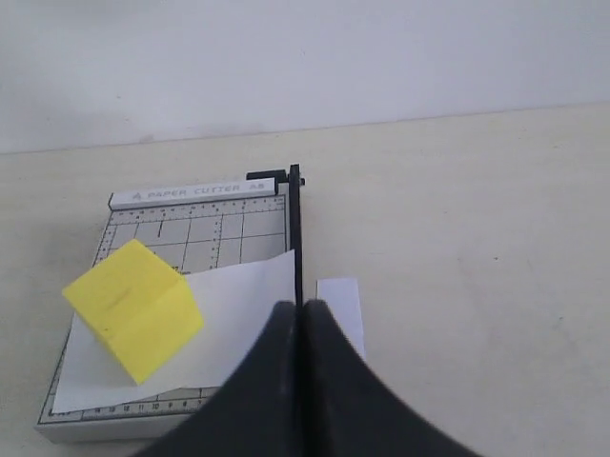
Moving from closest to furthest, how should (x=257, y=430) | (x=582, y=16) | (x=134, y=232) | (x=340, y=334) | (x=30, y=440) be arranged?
1. (x=257, y=430)
2. (x=340, y=334)
3. (x=30, y=440)
4. (x=134, y=232)
5. (x=582, y=16)

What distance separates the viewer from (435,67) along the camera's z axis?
0.532m

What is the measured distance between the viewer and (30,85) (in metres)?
0.549

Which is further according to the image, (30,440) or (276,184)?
(276,184)

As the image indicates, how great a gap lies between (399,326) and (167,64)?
1.219 ft

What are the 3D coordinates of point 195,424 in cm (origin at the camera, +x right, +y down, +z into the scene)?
(-1.5, 3.1, 6.7)

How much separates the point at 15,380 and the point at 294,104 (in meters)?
0.389

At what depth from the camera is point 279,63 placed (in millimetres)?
527

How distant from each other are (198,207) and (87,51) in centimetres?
22.4

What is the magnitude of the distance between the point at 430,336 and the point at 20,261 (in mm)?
402

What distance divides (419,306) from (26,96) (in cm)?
50.0

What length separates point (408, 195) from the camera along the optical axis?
490 millimetres

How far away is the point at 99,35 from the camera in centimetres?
50.4

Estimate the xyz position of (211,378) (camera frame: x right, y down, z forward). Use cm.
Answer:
(-6.2, 12.3, 33.1)

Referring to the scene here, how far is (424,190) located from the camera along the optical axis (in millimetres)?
494

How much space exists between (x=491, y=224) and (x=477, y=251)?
1.52 inches

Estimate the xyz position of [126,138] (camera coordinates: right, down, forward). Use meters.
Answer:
(-0.222, -0.081, 0.604)

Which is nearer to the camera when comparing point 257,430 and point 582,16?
point 257,430

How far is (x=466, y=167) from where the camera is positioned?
512mm

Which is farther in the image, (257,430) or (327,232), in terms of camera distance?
(327,232)

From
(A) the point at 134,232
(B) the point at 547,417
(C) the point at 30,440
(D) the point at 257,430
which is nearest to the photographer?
(D) the point at 257,430

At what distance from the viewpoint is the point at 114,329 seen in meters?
0.298

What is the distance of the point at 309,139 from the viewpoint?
0.575 meters
